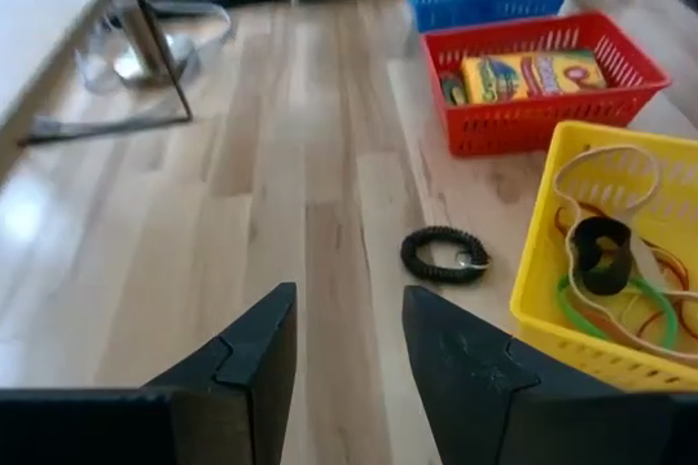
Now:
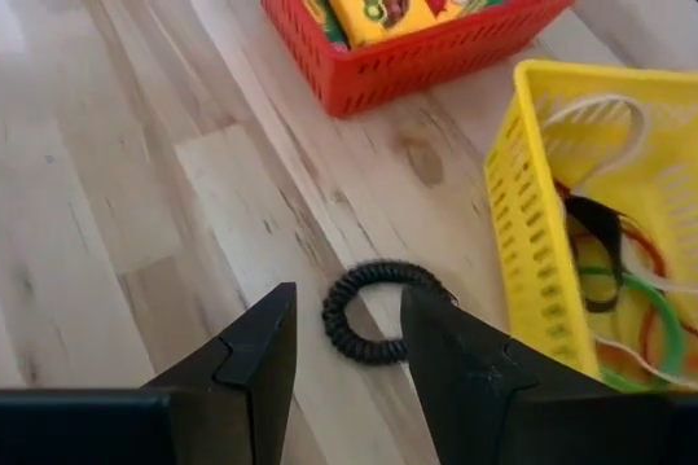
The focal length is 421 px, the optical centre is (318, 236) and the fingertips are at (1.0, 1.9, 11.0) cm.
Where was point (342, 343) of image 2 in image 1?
[410, 262]
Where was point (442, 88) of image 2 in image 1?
[541, 153]
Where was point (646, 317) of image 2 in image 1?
[654, 315]
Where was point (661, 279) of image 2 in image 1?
[671, 289]
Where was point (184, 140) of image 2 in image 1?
[362, 154]
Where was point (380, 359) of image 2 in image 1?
[431, 276]
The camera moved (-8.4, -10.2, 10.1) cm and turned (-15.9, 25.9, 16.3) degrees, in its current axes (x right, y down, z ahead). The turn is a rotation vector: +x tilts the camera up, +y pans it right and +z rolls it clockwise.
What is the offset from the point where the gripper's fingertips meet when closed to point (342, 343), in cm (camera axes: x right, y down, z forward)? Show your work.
Match in image 1: (410, 262)
Lens distortion: small
Corrected for the turn = (410, 262) rotated by (15.9, -25.9, -16.3) degrees = (204, 143)
Disparity in y = 143 - 343 = -200 px
Pixels from centre = 143 - 236 = -93 px
Depth = (focal length × move down - pixels from centre × move ahead) / disparity = (421 × (-10.2) - (-93) × 10.1) / (-200) = (-4294.2 - (-939.3)) / (-200) = -3354.9 / (-200) = 16.8 cm
Right of the camera = (x - centre x) × depth / focal length = (342 - 318) × 16.8 / 421 = 1.0 cm
Down from the camera = (y - centre y) × depth / focal length = (343 - 236) × 16.8 / 421 = 4.3 cm
From the fingertips = (right, down, depth) - fingertips = (1.0, 4.3, 16.8) - (1.0, 1.9, 11.0) = (0.0, 2.4, 5.8) cm
Between the fingers? no
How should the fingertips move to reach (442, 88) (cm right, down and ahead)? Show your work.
Match in image 1: (541, 153)
Lens distortion: small
Corrected for the turn = (541, 153) rotated by (15.9, -25.9, -16.3) degrees = (298, 4)
Disparity in x = 298 - 442 = -144 px
Pixels from centre = 298 - 318 = -20 px
Depth = (focal length × move right - pixels from centre × move ahead) / disparity = (421 × (-8.4) - (-20) × 10.1) / (-144) = (-3536.4 - (-202)) / (-144) = -3334.4 / (-144) = 23.2 cm
Right of the camera = (x - centre x) × depth / focal length = (442 - 318) × 23.2 / 421 = 6.8 cm
Down from the camera = (y - centre y) × depth / focal length = (88 - 236) × 23.2 / 421 = -8.2 cm
From the fingertips = (right, down, depth) - fingertips = (6.8, -8.2, 23.2) - (1.0, 1.9, 11.0) = (5.8, -10.1, 12.2) cm
Between the fingers? no
